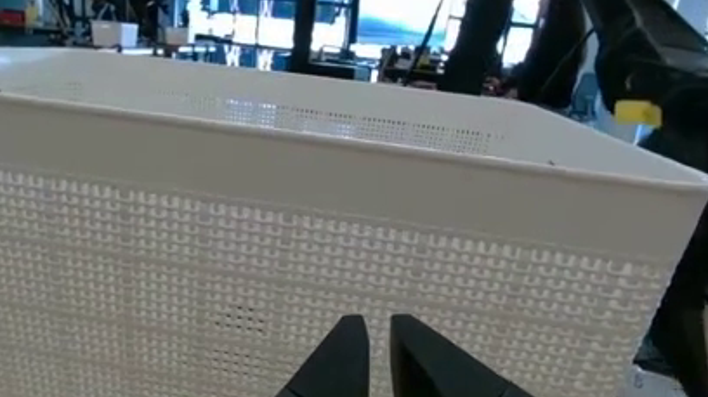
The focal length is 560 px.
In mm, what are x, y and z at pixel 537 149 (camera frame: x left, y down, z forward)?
(-115, -30, 365)

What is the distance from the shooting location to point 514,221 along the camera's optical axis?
6.53 inches

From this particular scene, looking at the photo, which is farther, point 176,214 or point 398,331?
point 176,214

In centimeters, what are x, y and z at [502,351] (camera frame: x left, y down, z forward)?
(-4.7, 4.9, 18.1)

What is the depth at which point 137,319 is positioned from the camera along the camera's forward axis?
0.613ft

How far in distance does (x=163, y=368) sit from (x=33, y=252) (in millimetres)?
60

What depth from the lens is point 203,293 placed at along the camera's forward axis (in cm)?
18.1

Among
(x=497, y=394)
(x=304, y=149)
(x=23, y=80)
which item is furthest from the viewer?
(x=23, y=80)

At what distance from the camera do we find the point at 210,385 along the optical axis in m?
0.194

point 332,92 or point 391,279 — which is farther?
point 332,92

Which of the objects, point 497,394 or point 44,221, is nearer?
point 497,394

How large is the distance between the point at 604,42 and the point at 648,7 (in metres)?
0.040

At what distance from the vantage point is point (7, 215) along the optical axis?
6.99 inches

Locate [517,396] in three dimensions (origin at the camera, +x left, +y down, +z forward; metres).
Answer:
(-0.020, 0.025, 0.070)

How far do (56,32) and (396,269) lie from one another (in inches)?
146.18

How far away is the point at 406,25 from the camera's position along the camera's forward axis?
405.4cm

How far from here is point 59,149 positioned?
168mm

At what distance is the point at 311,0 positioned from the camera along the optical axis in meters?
1.191

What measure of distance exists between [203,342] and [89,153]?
0.238ft

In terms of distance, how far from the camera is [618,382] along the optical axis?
184 mm

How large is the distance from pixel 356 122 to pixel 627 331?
0.283 metres

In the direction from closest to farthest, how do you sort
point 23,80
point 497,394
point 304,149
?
point 497,394 → point 304,149 → point 23,80

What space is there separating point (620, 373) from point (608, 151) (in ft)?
0.382
